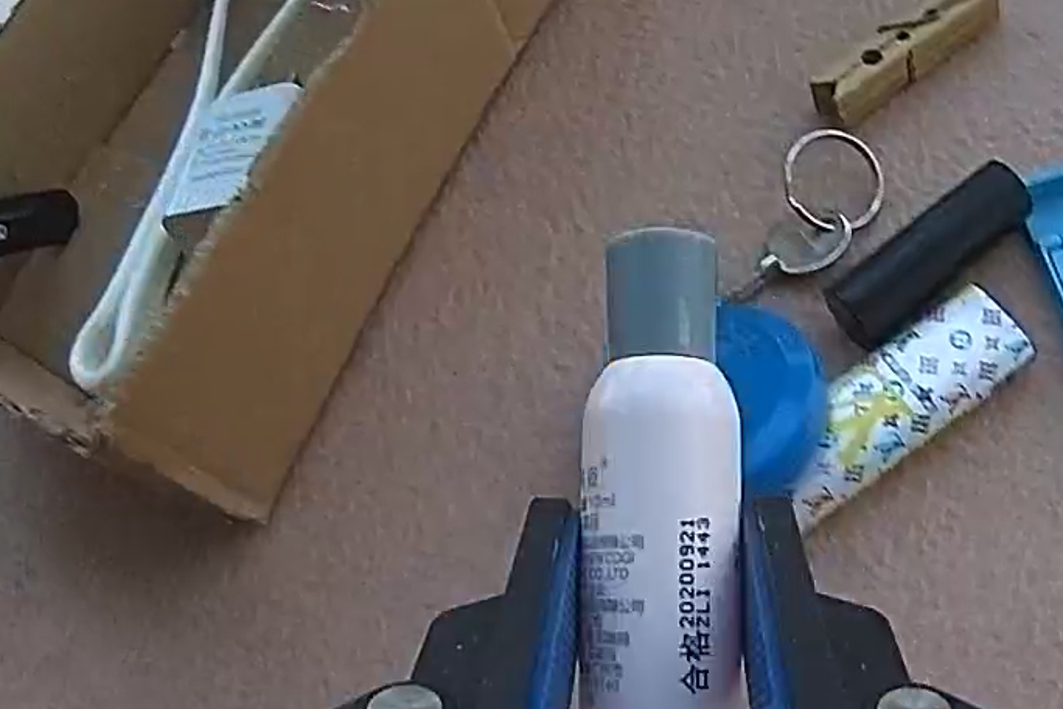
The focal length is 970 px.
Which would a lidar pulse from the camera bounce back from sooner: the blue round lid or the small white bottle located at (661, 523)?
Answer: The small white bottle.
Trimming the picture from its right side, which would disappear sooner: the small white bottle located at (661, 523) or the clothespin?
Answer: The clothespin.
Which way do you tap the small white bottle located at (661, 523), left or right in this view, to open the gap between it and the patterned lighter?
Answer: Left.
If arms enter from the left and right edges of the photo and the nearer arm always does the grasp, should the right arm take the blue round lid?
Answer: Yes.
At a constant speed, which of the small white bottle located at (661, 523) or the blue round lid would the camera reach sooner if heading straight for it?
Answer: The small white bottle.
Does the blue round lid fall inside the left half of the frame?
Answer: No.
